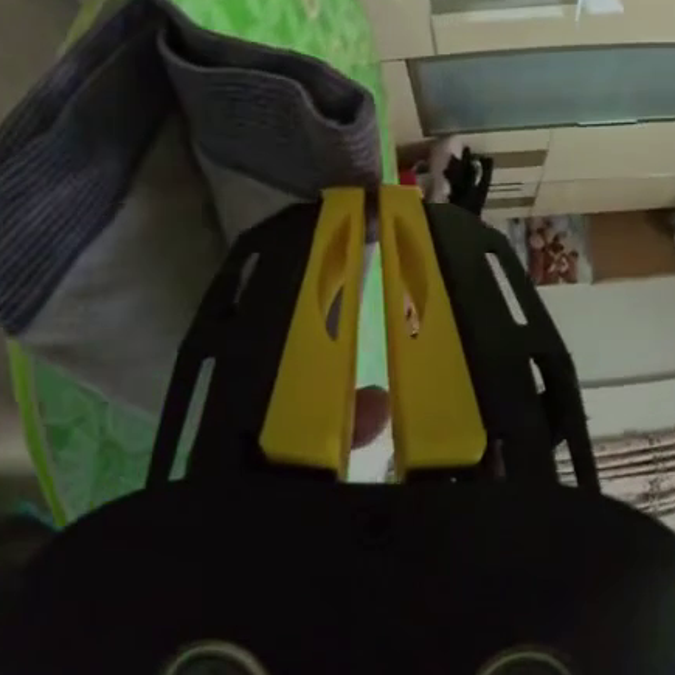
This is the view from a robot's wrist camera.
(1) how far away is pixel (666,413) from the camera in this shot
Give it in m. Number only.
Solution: 2.25
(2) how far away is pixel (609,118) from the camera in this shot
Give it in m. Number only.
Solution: 1.32
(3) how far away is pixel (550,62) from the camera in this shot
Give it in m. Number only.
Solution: 1.05
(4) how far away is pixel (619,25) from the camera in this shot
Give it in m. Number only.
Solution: 0.84
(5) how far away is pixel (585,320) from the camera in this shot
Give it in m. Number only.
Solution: 2.52
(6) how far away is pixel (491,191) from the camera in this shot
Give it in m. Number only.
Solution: 2.06
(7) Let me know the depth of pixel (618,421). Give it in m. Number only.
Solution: 2.34
